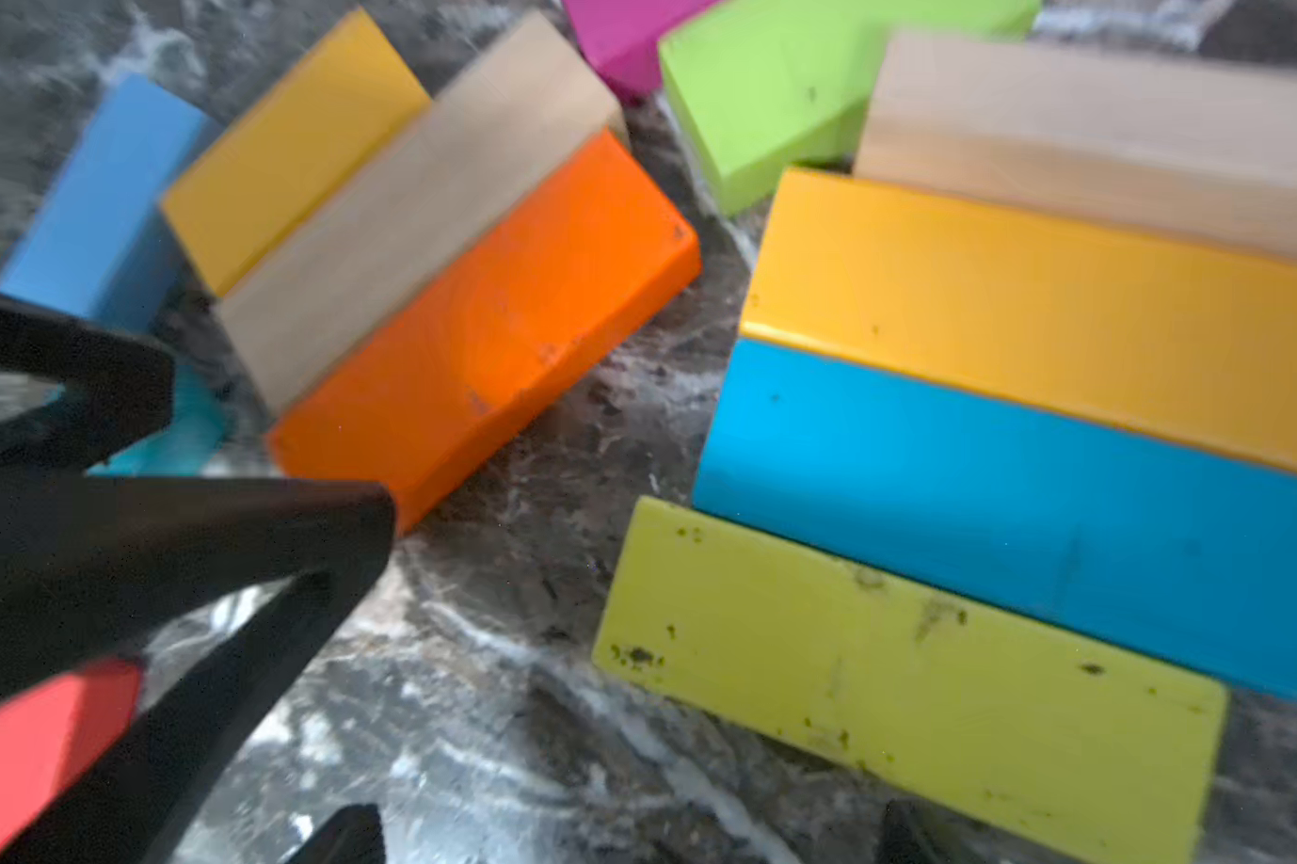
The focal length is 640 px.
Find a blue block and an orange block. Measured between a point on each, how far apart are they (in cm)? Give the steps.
Blue block: at (1178, 552), depth ≈ 9.2 cm
Orange block: at (576, 269), depth ≈ 11.8 cm
Gap across the image ≈ 10.0 cm
Depth gap = 11.8 - 9.2 = 2.6 cm
Total distance = √(gap across the image² + depth gap²) = √(10.0² + 2.6²) = 10.3 cm
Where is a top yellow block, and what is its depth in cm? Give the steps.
Position in the image: (1223, 351)
Opposite edges: (1050, 410), (1096, 226)
Size in pixels = √((1096 - 1050)² + (410 - 226)²) = 190 px
Real size ≈ 2.8 cm
Distance = focal length · real size / size in pixels = 640 · 2.8 / 190 = 9.4 cm
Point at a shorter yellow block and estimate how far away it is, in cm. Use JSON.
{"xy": [1047, 731], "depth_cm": 9.3}
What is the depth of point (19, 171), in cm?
16.9
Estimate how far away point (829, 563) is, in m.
0.102
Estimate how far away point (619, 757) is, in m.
0.119
